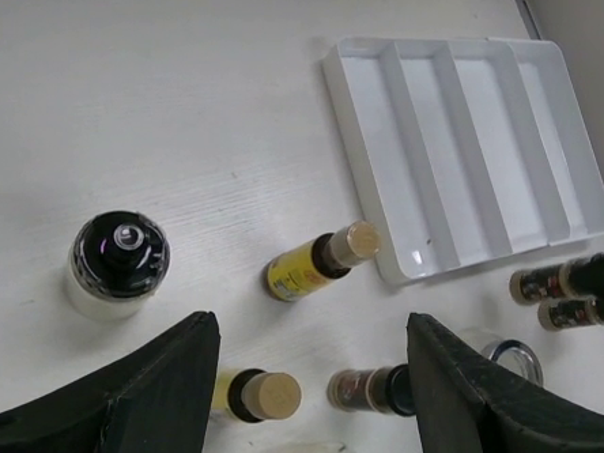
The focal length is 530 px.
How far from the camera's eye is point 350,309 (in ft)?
1.71

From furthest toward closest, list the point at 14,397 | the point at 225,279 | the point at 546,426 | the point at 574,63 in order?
the point at 574,63 → the point at 225,279 → the point at 14,397 → the point at 546,426

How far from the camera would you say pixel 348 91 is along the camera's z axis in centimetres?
55.0

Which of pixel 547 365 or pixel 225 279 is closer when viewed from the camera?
pixel 225 279

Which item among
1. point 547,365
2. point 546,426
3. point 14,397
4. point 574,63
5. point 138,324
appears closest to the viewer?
point 546,426

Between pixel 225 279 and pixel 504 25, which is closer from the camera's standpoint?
pixel 225 279

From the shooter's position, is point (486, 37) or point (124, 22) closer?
point (124, 22)

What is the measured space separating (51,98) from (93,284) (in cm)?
20.6

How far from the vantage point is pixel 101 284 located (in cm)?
33.4

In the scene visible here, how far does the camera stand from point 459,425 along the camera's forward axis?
0.09 metres

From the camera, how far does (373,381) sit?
41.7 cm

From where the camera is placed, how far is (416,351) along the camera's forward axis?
0.13m

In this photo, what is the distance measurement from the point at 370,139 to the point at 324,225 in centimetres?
11.8

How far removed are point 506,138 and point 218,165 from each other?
1.253 feet

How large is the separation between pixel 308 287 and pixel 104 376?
343mm

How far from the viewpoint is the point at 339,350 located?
1.653ft

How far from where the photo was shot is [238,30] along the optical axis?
556 mm

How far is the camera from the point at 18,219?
42.4 cm

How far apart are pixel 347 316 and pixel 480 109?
1.089 feet

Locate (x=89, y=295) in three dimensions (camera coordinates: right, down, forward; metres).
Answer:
(-0.139, 0.046, 0.352)

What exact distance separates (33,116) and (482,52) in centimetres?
52.0

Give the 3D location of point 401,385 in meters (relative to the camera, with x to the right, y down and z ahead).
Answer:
(0.077, 0.123, 0.400)

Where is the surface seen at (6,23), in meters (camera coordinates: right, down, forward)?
(-0.244, -0.166, 0.464)
